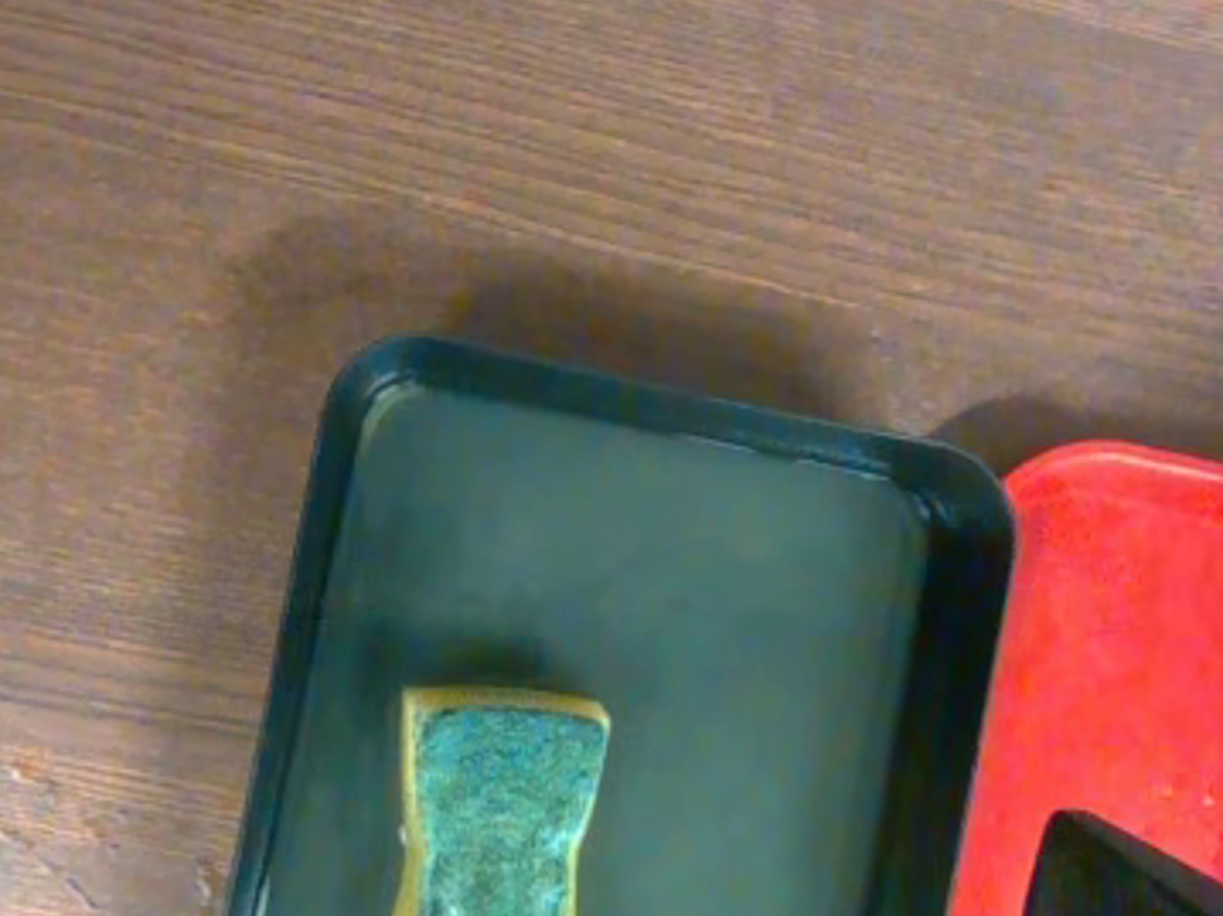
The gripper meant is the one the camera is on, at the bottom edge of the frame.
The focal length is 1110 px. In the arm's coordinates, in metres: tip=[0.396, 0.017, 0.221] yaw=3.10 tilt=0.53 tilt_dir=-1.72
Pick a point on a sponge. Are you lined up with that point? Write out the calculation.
Sponge: at (502, 747)
Spot straight below the gripper: (440, 663)
Offset right in the image ≈ 0.016 m
Offset up in the image ≈ -0.020 m
Image right, in the arm's axes = (cos(yaw), sin(yaw)) = (cos(3.10), sin(3.10)) = (-0.999, 0.042)
Image up, in the arm's axes = (-sin(yaw), cos(yaw)) = (-0.042, -0.999)
Move = offset right · image right + offset up · image up = 0.016 · (-0.999, 0.042) + (-0.020) · (-0.042, -0.999) = (-0.015, 0.021) m
New position = tip + move = (0.396, 0.017) + (-0.015, 0.021) = (0.381, 0.038) m
Distance to move = √((-0.015)² + 0.021²) = 0.026 m
Lined up (within 0.02 m)? 0.026 ≥ 0.02, so no
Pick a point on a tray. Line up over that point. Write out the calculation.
Tray: at (683, 556)
Spot straight below the gripper: (440, 663)
Offset right in the image ≈ 0.071 m
Offset up in the image ≈ 0.032 m
Image right, in the arm's axes = (cos(yaw), sin(yaw)) = (cos(3.10), sin(3.10)) = (-0.999, 0.042)
Image up, in the arm's axes = (-sin(yaw), cos(yaw)) = (-0.042, -0.999)
Move = offset right · image right + offset up · image up = 0.071 · (-0.999, 0.042) + 0.032 · (-0.042, -0.999) = (-0.072, -0.029) m
New position = tip + move = (0.396, 0.017) + (-0.072, -0.029) = (0.324, -0.012) m
Distance to move = √((-0.072)² + (-0.029)²) = 0.078 m
Lined up already (within 0.02 m)? 0.078 ≥ 0.02, so no
